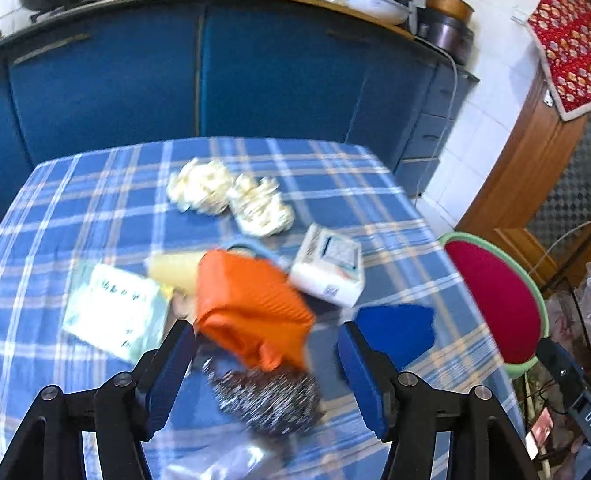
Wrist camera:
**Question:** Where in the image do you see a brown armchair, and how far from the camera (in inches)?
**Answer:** I'd need a view that shows the brown armchair, and this one doesn't.

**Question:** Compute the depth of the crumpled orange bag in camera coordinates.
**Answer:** approximately 5.6 inches

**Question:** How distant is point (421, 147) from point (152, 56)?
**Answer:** approximately 44.8 inches

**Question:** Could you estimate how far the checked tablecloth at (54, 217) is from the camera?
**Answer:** approximately 8.8 inches

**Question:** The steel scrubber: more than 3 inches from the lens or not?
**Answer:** yes

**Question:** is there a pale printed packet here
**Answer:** yes

